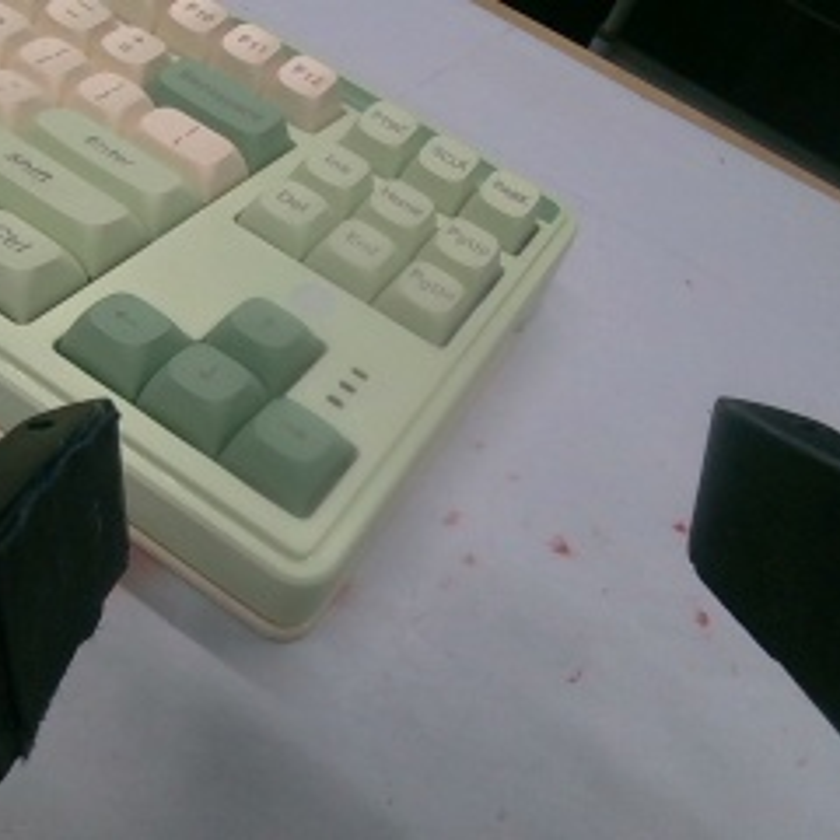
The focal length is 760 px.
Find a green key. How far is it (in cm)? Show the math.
Position in the image: (292, 456)
Edge pixels: (251, 424), (330, 488)
Span in pixels = √((330 - 251)² + (488 - 424)²) = 102 px
Physical span ≈ 1.8 cm
Depth = focal length × physical span / span in pixels = 760 × 1.8 / 102 = 13.4 cm
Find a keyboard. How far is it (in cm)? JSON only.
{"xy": [99, 201], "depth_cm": 16.0}
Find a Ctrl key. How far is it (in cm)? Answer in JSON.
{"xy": [1, 257], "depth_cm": 14.2}
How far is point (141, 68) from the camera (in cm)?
19.5
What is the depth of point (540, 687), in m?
0.154
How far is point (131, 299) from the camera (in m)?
0.146
